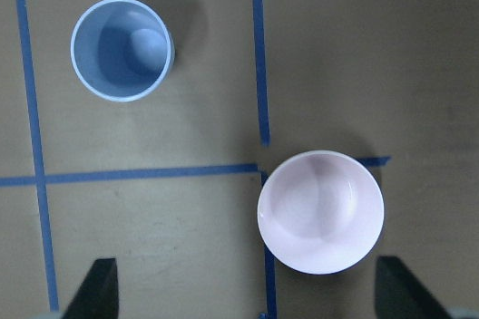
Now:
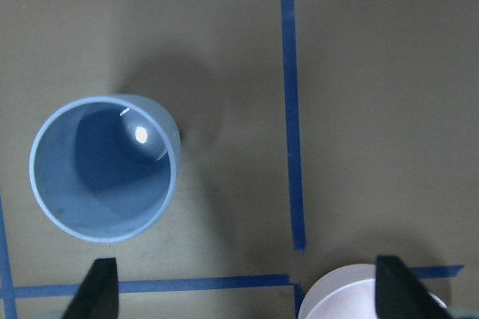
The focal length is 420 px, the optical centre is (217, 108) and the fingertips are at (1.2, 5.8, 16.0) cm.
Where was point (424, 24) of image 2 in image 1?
out of view
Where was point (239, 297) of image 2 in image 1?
[219, 182]
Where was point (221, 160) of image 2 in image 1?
[205, 73]
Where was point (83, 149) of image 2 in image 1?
[103, 56]
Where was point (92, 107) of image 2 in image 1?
[111, 19]
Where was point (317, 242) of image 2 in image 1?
[278, 137]
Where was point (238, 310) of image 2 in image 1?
[217, 191]
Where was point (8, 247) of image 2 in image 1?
[42, 142]
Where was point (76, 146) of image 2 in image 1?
[99, 50]
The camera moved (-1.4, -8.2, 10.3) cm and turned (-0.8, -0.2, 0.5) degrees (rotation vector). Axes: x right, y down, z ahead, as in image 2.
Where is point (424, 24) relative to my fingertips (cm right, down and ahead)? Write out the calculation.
Same point in image 1: out of view, so can't triangulate
Estimated depth ≈ 30.6 cm
Right of the camera = (x - centre x) × depth / focal length = (424 - 217) × 30.6 / 420 = 15.1 cm
Down from the camera = (y - centre y) × depth / focal length = (24 - 108) × 30.6 / 420 = -6.1 cm
From the fingertips = (right, down, depth) - fingertips = (15.1, -6.1, 30.6) - (1.2, 5.8, 16.0) = (13.9, -11.9, 14.6) cm
Would the fingertips close on that exact spot? no
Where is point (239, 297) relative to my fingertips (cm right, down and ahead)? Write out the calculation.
Same point in image 1: (219, 182)
Lens distortion: small
With the camera's turn undone = (219, 182) rotated by (0.8, 0.2, -0.5) degrees = (221, 176)
Parallax in y = 176 - 297 = -121 px
Pixels from centre = 176 - 108 = 68 px
Depth = (focal length × move down - pixels from centre × move ahead) / parallax = (420 × (-8.2) - 68 × 10.3) / (-121) = (-3444 - 700.4) / (-121) = -4144.4 / (-121) = 34.3 cm
Right of the camera ≈ 1.9 cm
Down from the camera ≈ 15.5 cm
From the fingertips = (right, down, depth) - fingertips = (1.9, 15.5, 34.3) - (1.2, 5.8, 16.0) = (0.7, 9.7, 18.3) cm
Would the fingertips close on that exact spot? no
